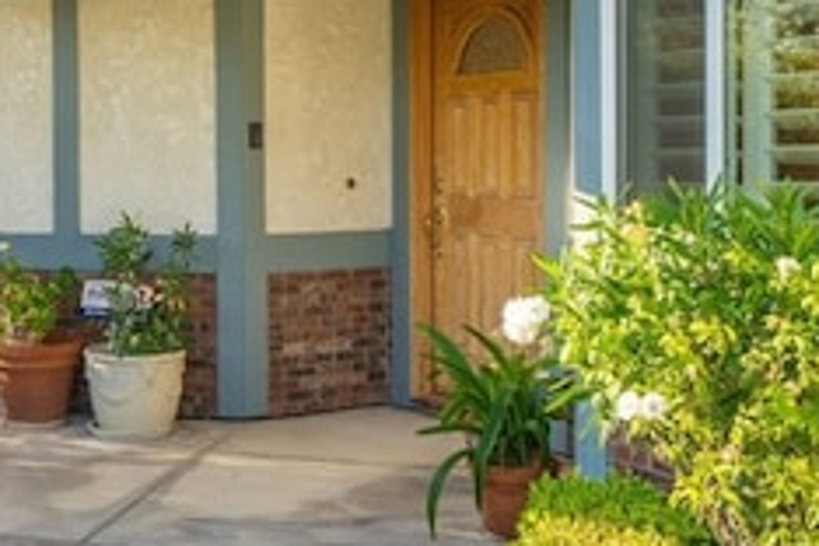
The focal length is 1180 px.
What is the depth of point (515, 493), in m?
4.812
